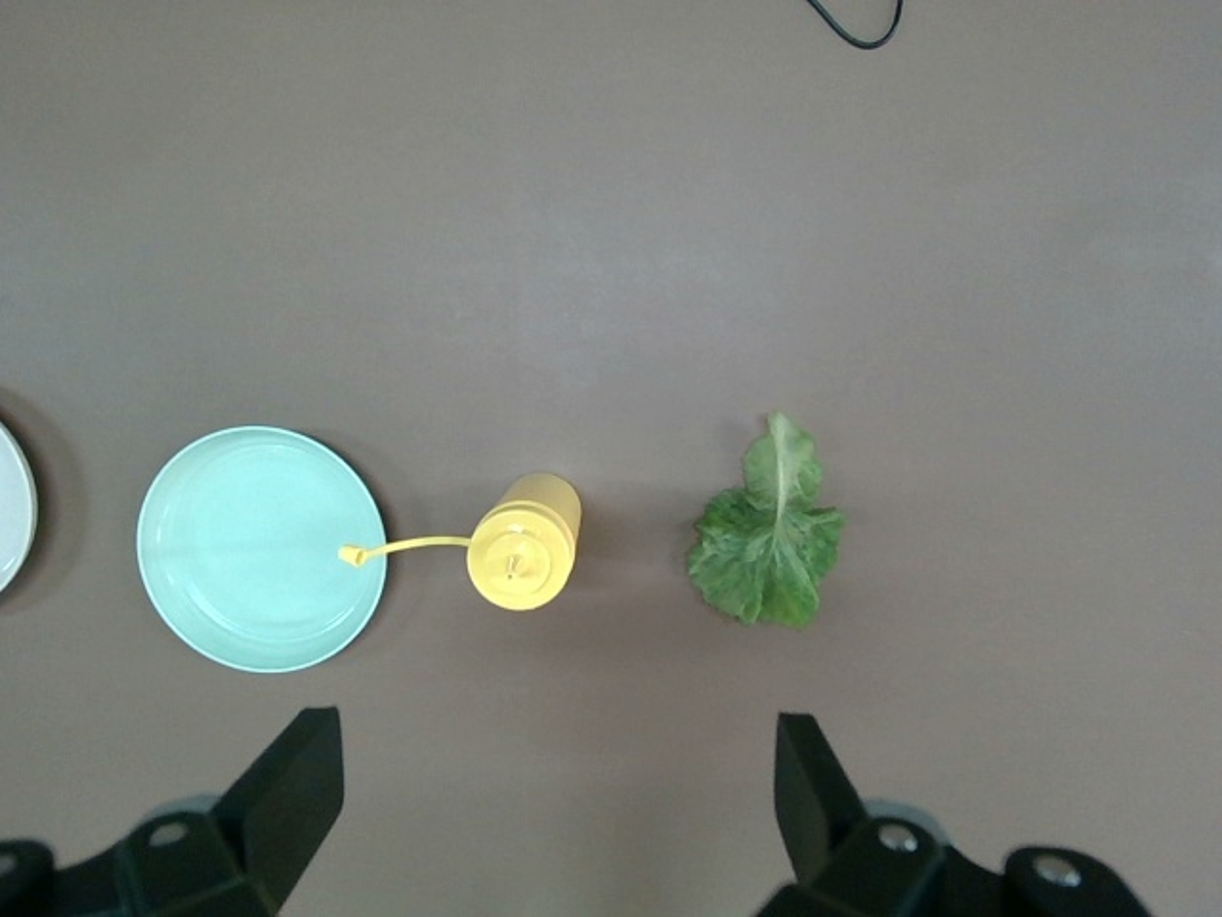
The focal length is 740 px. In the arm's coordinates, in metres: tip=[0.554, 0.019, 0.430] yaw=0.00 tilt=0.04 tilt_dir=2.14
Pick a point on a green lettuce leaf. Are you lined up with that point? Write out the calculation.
Green lettuce leaf: at (766, 549)
Going straight down, the gripper lands at: (607, 489)
Error right in the image ≈ 0.125 m
Error up in the image ≈ -0.047 m
Image right, in the arm's axes = (cos(yaw), sin(yaw)) = (cos(0.00), sin(0.00)) = (1.000, 0.000)
Image up, in the arm's axes = (-sin(yaw), cos(yaw)) = (0.000, 1.000)
Move = error right × image right + error up × image up = 0.125 × (1.000, 0.000) + (-0.047) × (0.000, 1.000) = (0.125, -0.047) m
Target = tip + move = (0.554, 0.019) + (0.125, -0.047) = (0.679, -0.028) m
Distance to move = √(0.125² + (-0.047)²) = 0.134 m
Lined up (within 0.02 m)? 0.134 ≥ 0.02, so no
